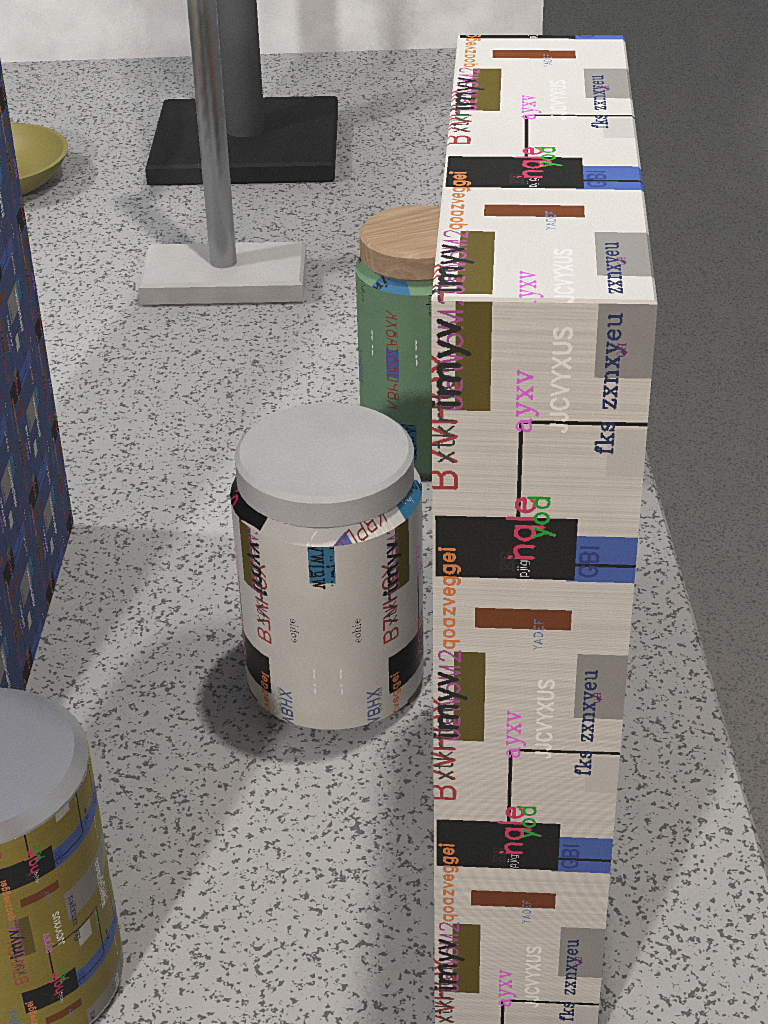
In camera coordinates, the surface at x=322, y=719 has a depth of 69.7 cm.
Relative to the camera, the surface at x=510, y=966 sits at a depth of 55.6 cm.
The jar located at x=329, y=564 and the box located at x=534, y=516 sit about 21.1 cm from each other.
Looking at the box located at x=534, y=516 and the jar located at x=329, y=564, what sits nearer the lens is the box.
